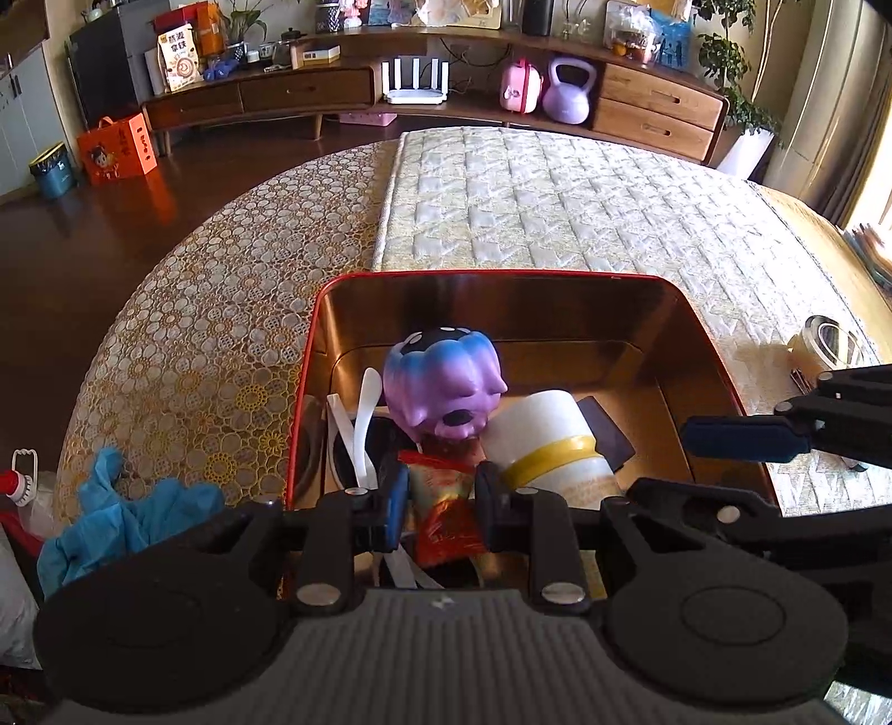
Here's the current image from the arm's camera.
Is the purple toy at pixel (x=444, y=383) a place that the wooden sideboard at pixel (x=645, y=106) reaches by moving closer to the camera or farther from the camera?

Closer

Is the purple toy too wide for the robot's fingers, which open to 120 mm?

No

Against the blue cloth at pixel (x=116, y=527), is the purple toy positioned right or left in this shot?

Right

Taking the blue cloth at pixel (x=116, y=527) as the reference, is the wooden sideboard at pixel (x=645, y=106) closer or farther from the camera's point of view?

Farther

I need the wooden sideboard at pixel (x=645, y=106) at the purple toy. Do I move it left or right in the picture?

Left

